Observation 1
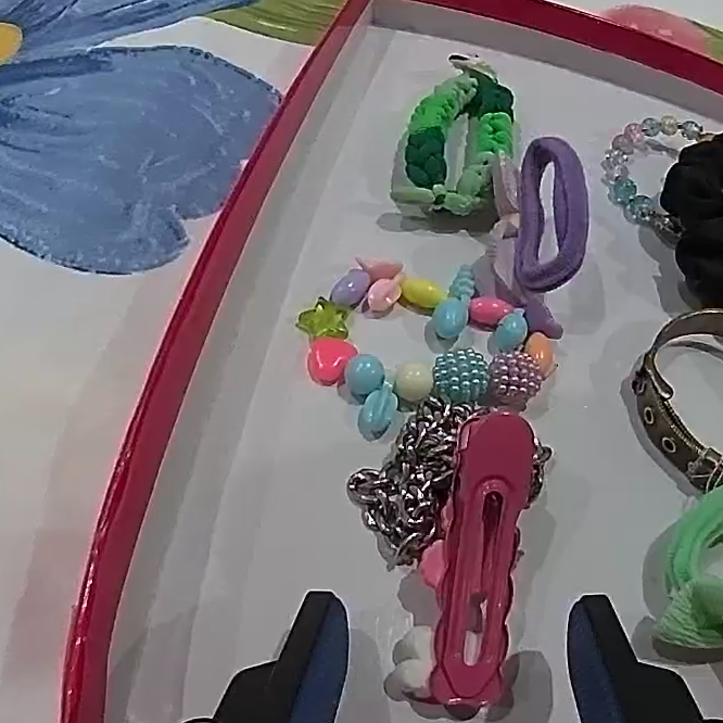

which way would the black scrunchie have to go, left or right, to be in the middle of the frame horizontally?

Left

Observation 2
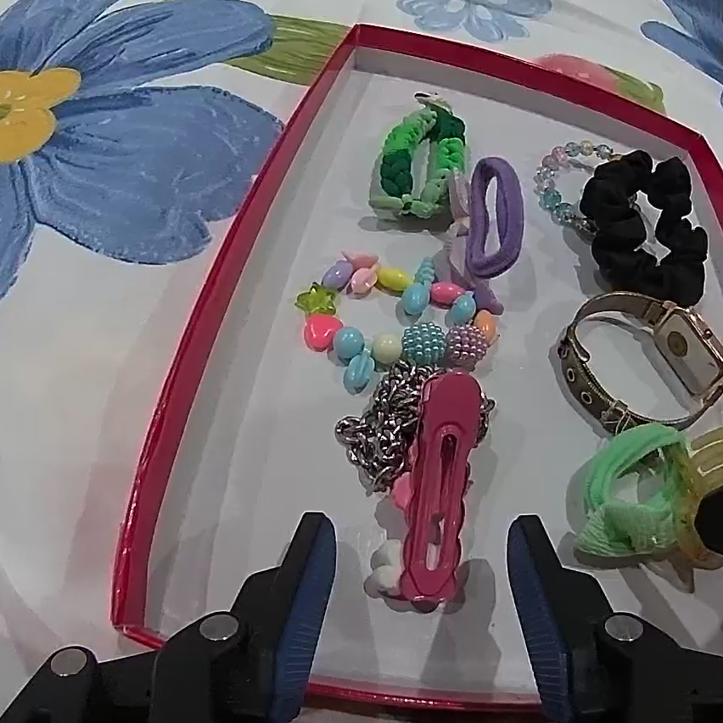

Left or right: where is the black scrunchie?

Right

